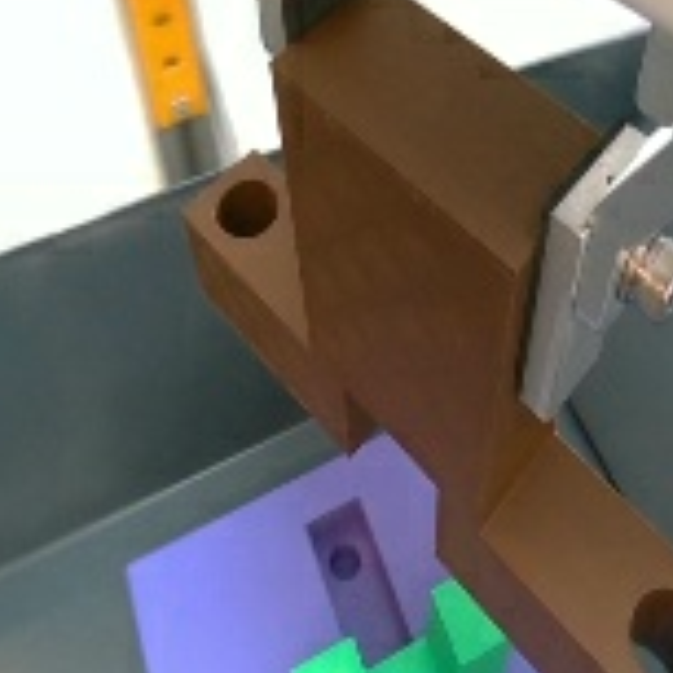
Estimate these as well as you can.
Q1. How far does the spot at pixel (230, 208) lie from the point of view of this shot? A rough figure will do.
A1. It's roughly 225 mm from the lens.

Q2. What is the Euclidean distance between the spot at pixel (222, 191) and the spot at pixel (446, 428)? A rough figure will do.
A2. The distance is about 106 mm.

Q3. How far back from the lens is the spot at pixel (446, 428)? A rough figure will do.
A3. Depth: 149 mm.

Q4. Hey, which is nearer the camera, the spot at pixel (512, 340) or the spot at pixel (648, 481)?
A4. The spot at pixel (512, 340) is in front.

